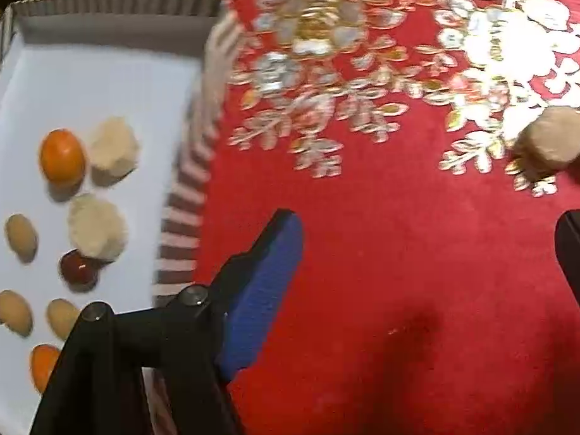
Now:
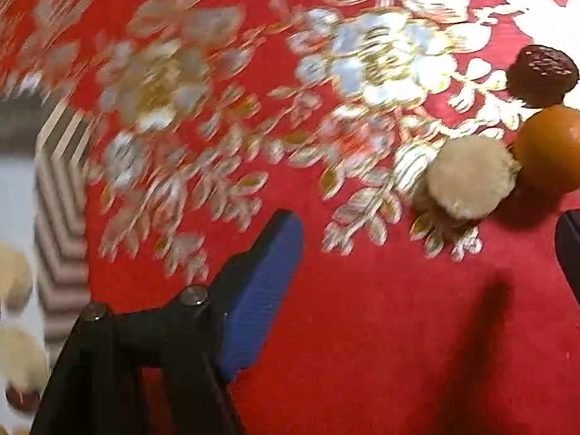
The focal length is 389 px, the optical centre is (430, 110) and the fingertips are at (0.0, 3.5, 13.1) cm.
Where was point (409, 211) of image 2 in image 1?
[509, 153]
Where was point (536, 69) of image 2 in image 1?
out of view
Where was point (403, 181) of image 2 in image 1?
[508, 131]
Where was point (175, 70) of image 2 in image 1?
[335, 14]
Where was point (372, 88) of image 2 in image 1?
[494, 62]
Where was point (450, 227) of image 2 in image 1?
[537, 170]
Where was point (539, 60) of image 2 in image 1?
out of view
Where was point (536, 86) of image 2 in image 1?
out of view
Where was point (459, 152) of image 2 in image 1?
[555, 114]
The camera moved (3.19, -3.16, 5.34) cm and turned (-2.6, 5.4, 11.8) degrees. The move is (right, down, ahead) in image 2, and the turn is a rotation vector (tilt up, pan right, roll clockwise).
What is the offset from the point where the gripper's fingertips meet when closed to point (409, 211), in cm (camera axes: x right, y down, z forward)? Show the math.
In image 1: (509, 153)
Lens distortion: small
With the camera's turn undone = (509, 153) rotated by (2.6, -5.4, -11.8) degrees = (477, 122)
Shift in y = 122 - 211 = -89 px
Pixels from centre = 122 - 110 = 12 px
Depth = (focal length * move down - pixels from centre * move ahead) / shift = (389 * (-3.16) - 12 * 5.34) / (-89) = (-1229.24 - 64.08) / (-89) = -1293.32 / (-89) = 14.5 cm
Right of the camera = (x - centre x) * depth / focal length = (409 - 430) * 14.5 / 389 = -0.8 cm
Down from the camera = (y - centre y) * depth / focal length = (211 - 110) * 14.5 / 389 = 3.8 cm
Offset = (right, down, depth) - fingertips = (-0.8, 3.8, 14.5) - (0.0, 3.5, 13.1) = (-0.8, 0.3, 1.4) cm
Would closing now pinch that exact spot? maybe
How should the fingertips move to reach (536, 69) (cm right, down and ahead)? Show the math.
In image 1: out of view, so can't triangulate
Depth ~ 15.7 cm
Right of the camera = (x - centre x) * depth / focal length = (536 - 430) * 15.7 / 389 = 4.3 cm
Down from the camera = (y - centre y) * depth / focal length = (69 - 110) * 15.7 / 389 = -1.7 cm
Offset = (right, down, depth) - fingertips = (4.3, -1.7, 15.7) - (0.0, 3.5, 13.1) = (4.3, -5.2, 2.6) cm
Would closing now pinch that exact spot? no
